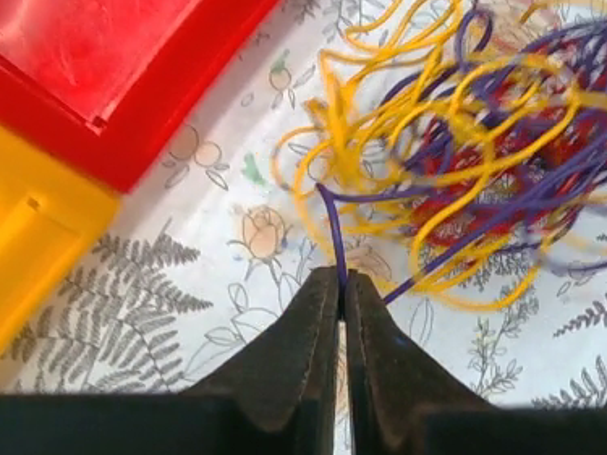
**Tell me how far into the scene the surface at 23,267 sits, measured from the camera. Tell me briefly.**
7.7 in from the camera.

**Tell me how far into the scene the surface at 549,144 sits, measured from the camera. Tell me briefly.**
8.6 in from the camera.

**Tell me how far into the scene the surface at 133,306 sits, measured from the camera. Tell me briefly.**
9.2 in from the camera.

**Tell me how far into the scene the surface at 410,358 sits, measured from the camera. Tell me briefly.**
3.6 in from the camera.

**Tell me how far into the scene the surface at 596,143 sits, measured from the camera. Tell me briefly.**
8.4 in from the camera.

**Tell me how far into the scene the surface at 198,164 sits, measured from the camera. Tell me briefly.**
9.3 in from the camera.

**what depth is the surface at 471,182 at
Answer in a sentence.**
The depth is 8.7 in.

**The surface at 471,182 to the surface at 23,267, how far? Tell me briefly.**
Estimated: 5.8 in.

